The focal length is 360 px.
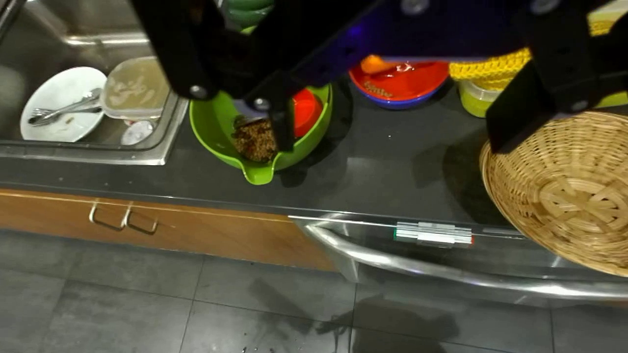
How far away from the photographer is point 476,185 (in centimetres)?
41.6

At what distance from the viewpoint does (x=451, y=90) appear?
46.8cm

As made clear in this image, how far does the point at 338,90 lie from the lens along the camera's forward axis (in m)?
0.502
